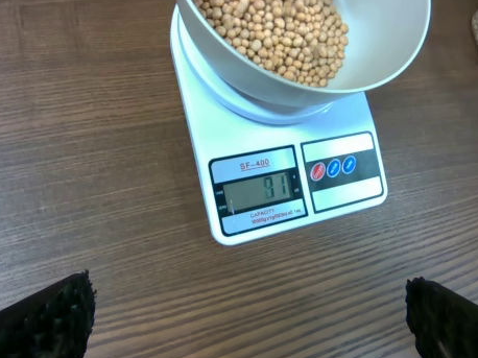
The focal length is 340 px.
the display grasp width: 2.0 cm
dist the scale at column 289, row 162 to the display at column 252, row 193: 3.8 cm
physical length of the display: 5.0 cm
